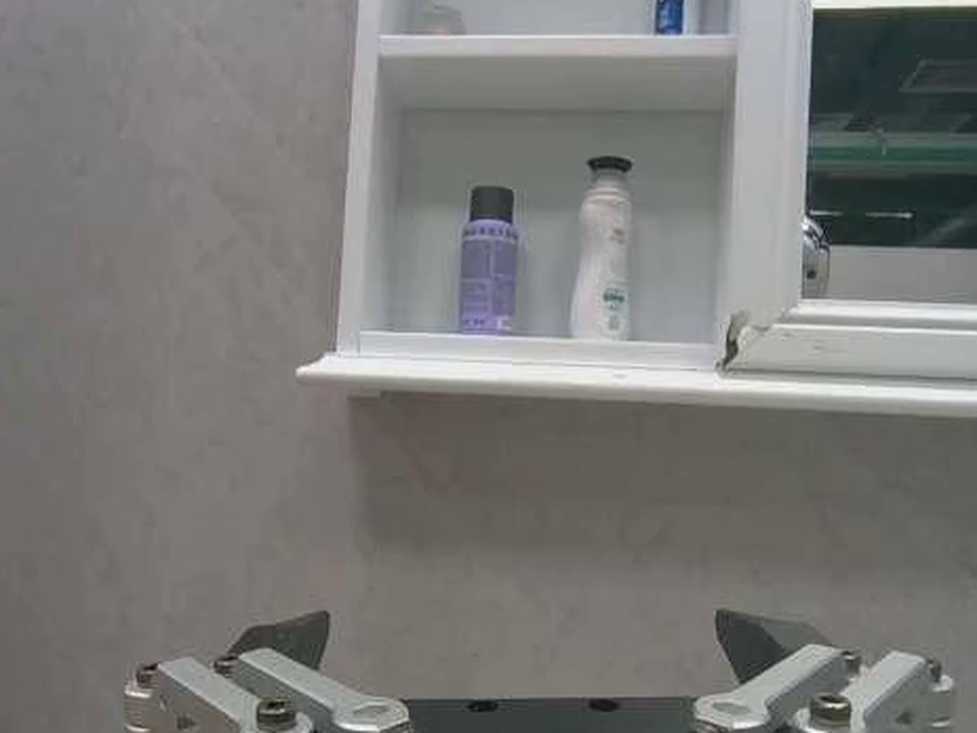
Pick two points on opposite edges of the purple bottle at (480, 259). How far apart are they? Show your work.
Real span ≈ 4.2 cm
Endpoints: (461, 259), (515, 261)
Apparent span = √((515 − 461)² + (261 − 259)²) = 54 px
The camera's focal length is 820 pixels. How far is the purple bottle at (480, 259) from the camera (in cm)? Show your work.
Depth = focal length × real span / apparent span = 820 × 4.2 / 54 = 63.8 cm
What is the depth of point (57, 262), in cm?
74.3
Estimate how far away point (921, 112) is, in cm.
57.5
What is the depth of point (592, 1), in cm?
67.4
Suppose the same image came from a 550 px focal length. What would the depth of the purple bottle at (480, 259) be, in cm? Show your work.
Depth = focal length × real span / apparent span = 550 × 4.2 / 54 = 42.8 cm
